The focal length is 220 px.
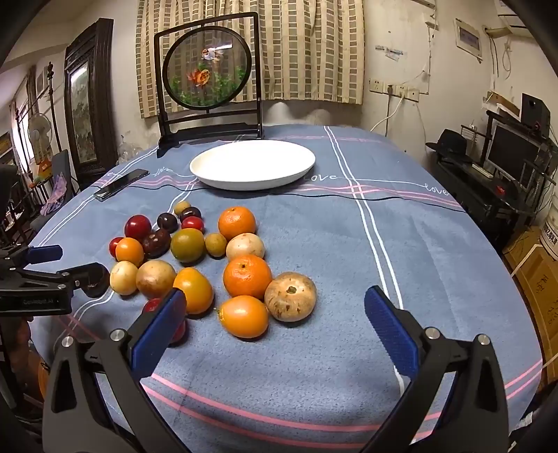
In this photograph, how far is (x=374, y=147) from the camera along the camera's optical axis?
20.90 inches

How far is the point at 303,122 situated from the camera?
3.874ft

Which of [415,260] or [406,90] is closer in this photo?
[415,260]

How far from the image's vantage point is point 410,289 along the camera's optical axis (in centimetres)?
18.4

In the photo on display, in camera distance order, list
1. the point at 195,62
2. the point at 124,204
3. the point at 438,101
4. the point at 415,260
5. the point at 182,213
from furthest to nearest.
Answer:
1. the point at 438,101
2. the point at 195,62
3. the point at 124,204
4. the point at 182,213
5. the point at 415,260

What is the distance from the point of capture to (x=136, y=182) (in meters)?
0.435

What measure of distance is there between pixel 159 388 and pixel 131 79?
5.954 ft

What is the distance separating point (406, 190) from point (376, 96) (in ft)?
3.413

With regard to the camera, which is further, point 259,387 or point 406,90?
point 406,90

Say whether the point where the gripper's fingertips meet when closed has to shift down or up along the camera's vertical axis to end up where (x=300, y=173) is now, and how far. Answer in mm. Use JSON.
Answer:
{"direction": "up", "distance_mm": 127}

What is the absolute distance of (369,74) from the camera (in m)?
0.934

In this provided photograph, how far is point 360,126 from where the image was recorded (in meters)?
1.128

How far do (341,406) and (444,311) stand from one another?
0.141 m

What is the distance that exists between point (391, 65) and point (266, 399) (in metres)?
1.495

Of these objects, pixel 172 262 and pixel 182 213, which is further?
pixel 182 213

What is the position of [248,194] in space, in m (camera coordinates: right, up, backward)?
(-0.045, 0.054, -0.352)

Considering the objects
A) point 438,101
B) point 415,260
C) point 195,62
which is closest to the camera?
point 415,260

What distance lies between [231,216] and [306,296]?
13.0cm

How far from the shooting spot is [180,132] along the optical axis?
2.096 feet

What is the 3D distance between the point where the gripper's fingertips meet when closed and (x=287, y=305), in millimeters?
37

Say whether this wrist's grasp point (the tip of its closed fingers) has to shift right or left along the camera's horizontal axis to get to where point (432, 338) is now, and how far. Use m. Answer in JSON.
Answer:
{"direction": "right", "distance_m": 0.057}

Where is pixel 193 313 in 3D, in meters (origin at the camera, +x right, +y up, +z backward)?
(-0.073, -0.075, -0.169)

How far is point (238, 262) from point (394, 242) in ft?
0.632

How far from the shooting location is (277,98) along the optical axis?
1092 mm

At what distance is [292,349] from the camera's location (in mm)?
150

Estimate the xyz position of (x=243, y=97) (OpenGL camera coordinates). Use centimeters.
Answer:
(-17.6, 70.4, -99.6)

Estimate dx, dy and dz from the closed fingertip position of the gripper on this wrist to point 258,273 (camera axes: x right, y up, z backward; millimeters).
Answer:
(-17, -3, -52)
